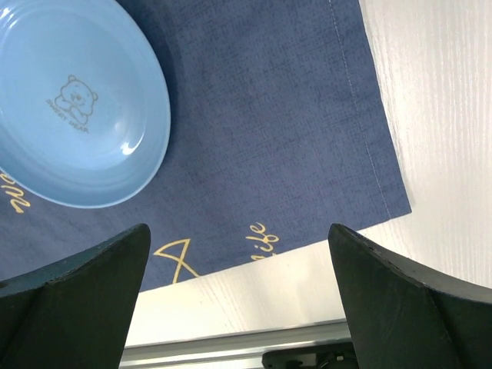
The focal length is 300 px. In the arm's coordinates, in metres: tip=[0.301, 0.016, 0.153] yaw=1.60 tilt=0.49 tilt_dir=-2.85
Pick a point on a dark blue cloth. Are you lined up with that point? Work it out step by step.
Dark blue cloth: pixel (280, 153)
Going straight down, the gripper lands at: (260, 151)
Offset right in the image: about 0.018 m
Offset up in the image: about -0.001 m
Image right, in the arm's axes = (cos(yaw), sin(yaw)) = (cos(1.60), sin(1.60)) = (-0.029, 1.000)
Image up, in the arm's axes = (-sin(yaw), cos(yaw)) = (-1.000, -0.029)
Move = offset right * image right + offset up * image up = 0.018 * (-0.029, 1.000) + (-0.001) * (-1.000, -0.029) = (0.000, 0.018) m
Target = tip + move = (0.301, 0.016) + (0.000, 0.018) = (0.301, 0.034) m
Distance to move = sqrt(0.000^2 + 0.018^2) = 0.018 m
Lined up (within 0.02 m)? 0.018 < 0.02, so yes
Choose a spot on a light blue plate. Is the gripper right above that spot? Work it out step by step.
Light blue plate: pixel (86, 115)
Going straight down, the gripper lands at: (260, 151)
Offset right in the image: about -0.162 m
Offset up in the image: about 0.028 m
Image right, in the arm's axes = (cos(yaw), sin(yaw)) = (cos(1.60), sin(1.60)) = (-0.029, 1.000)
Image up, in the arm's axes = (-sin(yaw), cos(yaw)) = (-1.000, -0.029)
Move = offset right * image right + offset up * image up = -0.162 * (-0.029, 1.000) + 0.028 * (-1.000, -0.029) = (-0.023, -0.163) m
Target = tip + move = (0.301, 0.016) + (-0.023, -0.163) = (0.278, -0.147) m
Distance to move = sqrt((-0.023)^2 + (-0.163)^2) = 0.165 m
Lined up (within 0.02 m)? 0.165 >= 0.02, so no
